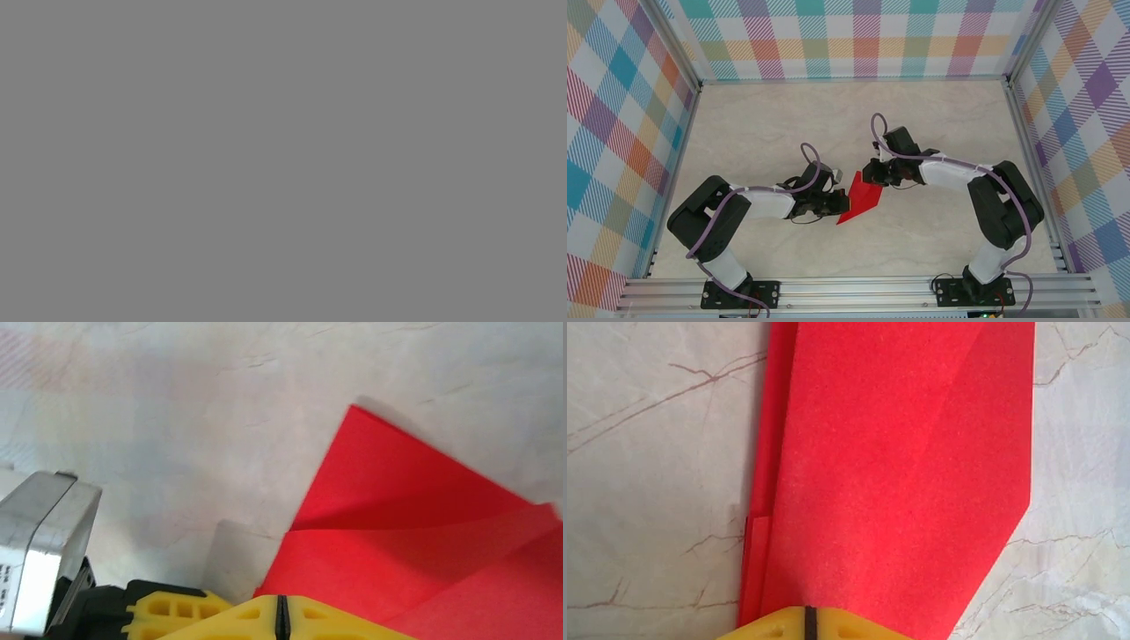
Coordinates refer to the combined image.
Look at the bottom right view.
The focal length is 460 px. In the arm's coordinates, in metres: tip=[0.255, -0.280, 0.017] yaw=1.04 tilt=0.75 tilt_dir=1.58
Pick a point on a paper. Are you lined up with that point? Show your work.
Paper: at (907, 413)
Going straight down, the gripper lands at: (800, 628)
Gap right in the image ≈ 0.028 m
Gap up in the image ≈ 0.044 m
Image right, in the arm's axes = (cos(yaw), sin(yaw)) = (cos(1.04), sin(1.04)) = (0.506, 0.862)
Image up, in the arm's axes = (-sin(yaw), cos(yaw)) = (-0.862, 0.506)
Move = gap right × image right + gap up × image up = 0.028 × (0.506, 0.862) + 0.044 × (-0.862, 0.506) = (-0.024, 0.046) m
New position = tip + move = (0.255, -0.280) + (-0.024, 0.046) = (0.231, -0.234) m
Length of the move = √((-0.024)² + 0.046²) = 0.052 m
Lined up (within 0.02 m)? 0.052 ≥ 0.02, so no
